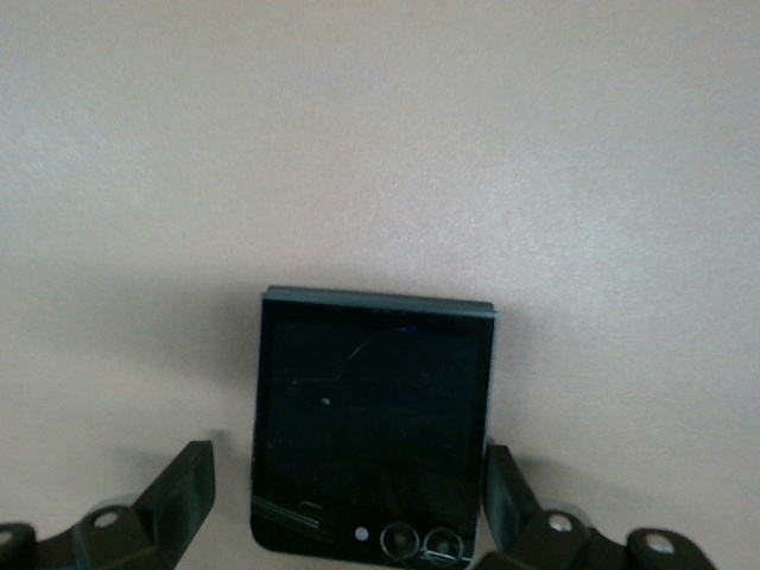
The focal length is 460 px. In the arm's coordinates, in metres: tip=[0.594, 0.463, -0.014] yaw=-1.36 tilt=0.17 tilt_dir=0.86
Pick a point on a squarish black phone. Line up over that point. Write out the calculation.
Squarish black phone: at (372, 418)
Going straight down, the gripper lands at: (352, 454)
Offset right in the picture ≈ 0.010 m
Offset up in the picture ≈ 0.020 m
Picture right, in the arm's axes = (cos(yaw), sin(yaw)) = (cos(-1.36), sin(-1.36)) = (0.209, -0.978)
Picture up, in the arm's axes = (-sin(yaw), cos(yaw)) = (0.978, 0.209)
Move = offset right × picture right + offset up × picture up = 0.010 × (0.209, -0.978) + 0.020 × (0.978, 0.209) = (0.022, -0.006) m
New position = tip + move = (0.594, 0.463) + (0.022, -0.006) = (0.616, 0.457) m
Length of the move = √(0.022² + (-0.006)²) = 0.023 m
Already lined up (within 0.02 m)? 0.023 ≥ 0.02, so no
